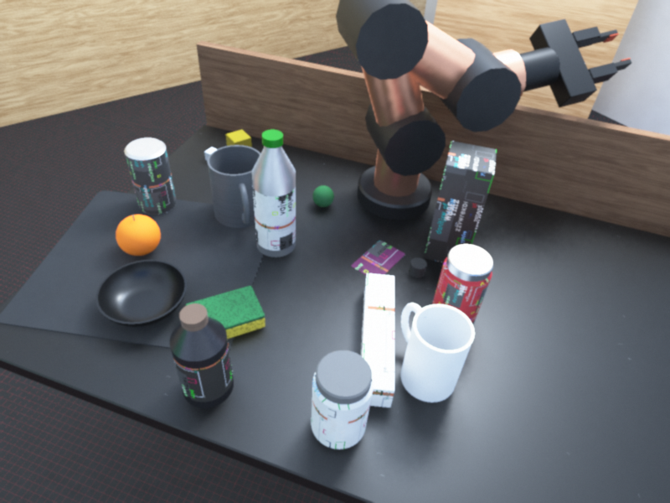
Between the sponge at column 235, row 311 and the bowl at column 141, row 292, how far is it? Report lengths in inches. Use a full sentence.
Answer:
The distance of the bowl at column 141, row 292 from the sponge at column 235, row 311 is about 6.3 in.
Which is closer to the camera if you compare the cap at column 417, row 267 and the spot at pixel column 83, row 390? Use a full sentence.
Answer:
Comparing the cap at column 417, row 267 and the spot at pixel column 83, row 390, the smaller distance from the camera belongs to the spot at pixel column 83, row 390.
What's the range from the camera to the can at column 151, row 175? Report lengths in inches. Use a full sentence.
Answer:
Judging by eye, the can at column 151, row 175 is 33.6 in from the camera.
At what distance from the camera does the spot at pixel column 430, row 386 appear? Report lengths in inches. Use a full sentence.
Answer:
The camera depth at the spot at pixel column 430, row 386 is 25.4 in.
